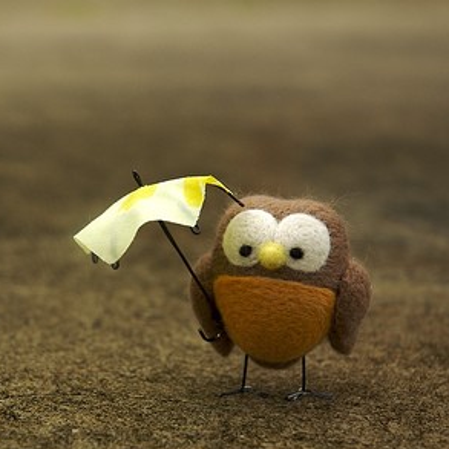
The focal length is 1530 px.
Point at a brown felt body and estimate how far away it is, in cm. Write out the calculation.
Pixel: (282, 294)
Opposite edges: (193, 305), (370, 282)
Apparent size = √((370 − 193)² + (305 − 282)²) = 178 px
True size ≈ 7.1 cm
Depth = focal length × true size / apparent size = 1530 × 7.1 / 178 = 61.0 cm
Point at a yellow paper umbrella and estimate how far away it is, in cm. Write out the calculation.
Pixel: (144, 212)
Opposite edges: (80, 245), (216, 180)
Apparent size = √((216 − 80)² + (245 − 180)²) = 151 px
True size ≈ 5.8 cm
Depth = focal length × true size / apparent size = 1530 × 5.8 / 151 = 58.8 cm
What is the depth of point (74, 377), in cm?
66.2
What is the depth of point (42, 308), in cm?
77.7
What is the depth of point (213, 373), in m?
0.674
